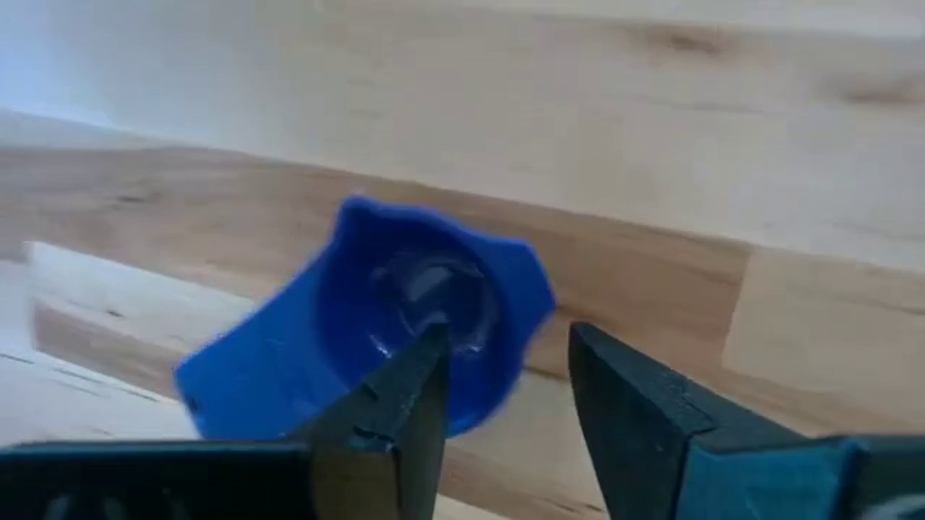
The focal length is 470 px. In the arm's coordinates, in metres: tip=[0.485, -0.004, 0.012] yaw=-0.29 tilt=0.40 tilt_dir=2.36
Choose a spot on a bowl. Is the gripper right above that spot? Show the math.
Bowl: at (418, 296)
Spot straight below the gripper: (516, 341)
Gap right in the picture ≈ -0.028 m
Gap up in the picture ≈ 0.007 m
Picture right, in the arm's axes = (cos(yaw), sin(yaw)) = (cos(-0.29), sin(-0.29)) = (0.958, -0.286)
Picture up, in the arm's axes = (-sin(yaw), cos(yaw)) = (0.286, 0.958)
Move = gap right × picture right + gap up × picture up = -0.028 × (0.958, -0.286) + 0.007 × (0.286, 0.958) = (-0.025, 0.015) m
New position = tip + move = (0.485, -0.004) + (-0.025, 0.015) = (0.460, 0.011) m
Length of the move = √((-0.025)² + 0.015²) = 0.029 m
Lined up (within 0.02 m)? 0.029 ≥ 0.02, so no
